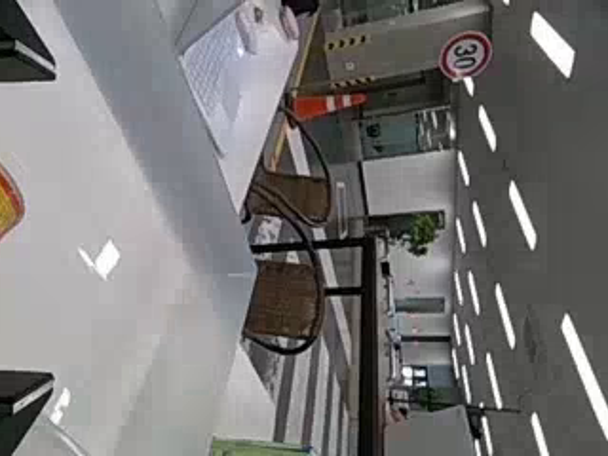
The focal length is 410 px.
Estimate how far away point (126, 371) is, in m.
0.38
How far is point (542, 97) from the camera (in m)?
4.73
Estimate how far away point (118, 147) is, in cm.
39.7
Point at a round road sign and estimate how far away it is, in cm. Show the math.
Location: (466, 57)
Edge pixels: (465, 33), (465, 76)
Size in pixels = 76 - 33 = 43 px
Physical size ≈ 43.5 cm
Distance = focal length * physical size / size in pixels = 410 * 43.5 / 43 = 414.8 cm
